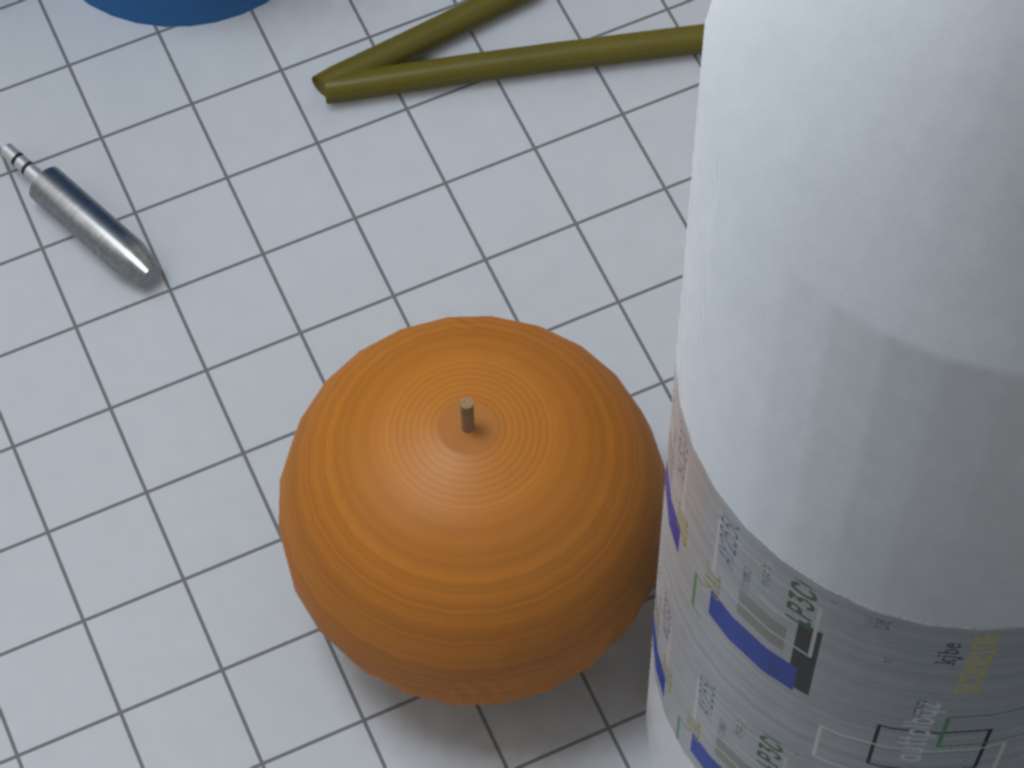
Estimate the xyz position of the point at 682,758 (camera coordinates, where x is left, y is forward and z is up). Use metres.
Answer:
(-0.033, 0.492, -0.072)

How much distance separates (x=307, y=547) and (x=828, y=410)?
18.2 cm

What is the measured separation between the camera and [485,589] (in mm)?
481

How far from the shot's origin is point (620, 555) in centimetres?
49.2

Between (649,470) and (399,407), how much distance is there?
0.168 ft

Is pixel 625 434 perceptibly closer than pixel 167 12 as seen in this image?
Yes

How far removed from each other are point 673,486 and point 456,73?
8.26 inches

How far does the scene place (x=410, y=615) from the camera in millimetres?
485

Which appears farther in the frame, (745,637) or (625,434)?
(625,434)

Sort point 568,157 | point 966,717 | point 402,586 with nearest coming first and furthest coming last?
1. point 966,717
2. point 402,586
3. point 568,157

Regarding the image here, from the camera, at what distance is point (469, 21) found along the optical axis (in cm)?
61.1

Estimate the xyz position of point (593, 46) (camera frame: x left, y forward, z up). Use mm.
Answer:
(-19, 606, 80)

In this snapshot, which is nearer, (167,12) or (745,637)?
(745,637)

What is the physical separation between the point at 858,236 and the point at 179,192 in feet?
1.03

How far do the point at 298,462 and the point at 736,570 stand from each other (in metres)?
0.13

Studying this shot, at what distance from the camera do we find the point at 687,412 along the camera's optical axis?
389 millimetres

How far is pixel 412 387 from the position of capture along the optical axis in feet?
1.61

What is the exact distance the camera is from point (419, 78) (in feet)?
1.98

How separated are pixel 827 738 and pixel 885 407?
116 millimetres

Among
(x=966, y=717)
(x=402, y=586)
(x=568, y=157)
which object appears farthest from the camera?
(x=568, y=157)

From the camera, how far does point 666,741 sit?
501 millimetres

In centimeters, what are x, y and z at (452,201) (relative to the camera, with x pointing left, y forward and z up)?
(1.4, 59.4, 4.2)

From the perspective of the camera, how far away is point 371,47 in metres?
0.61
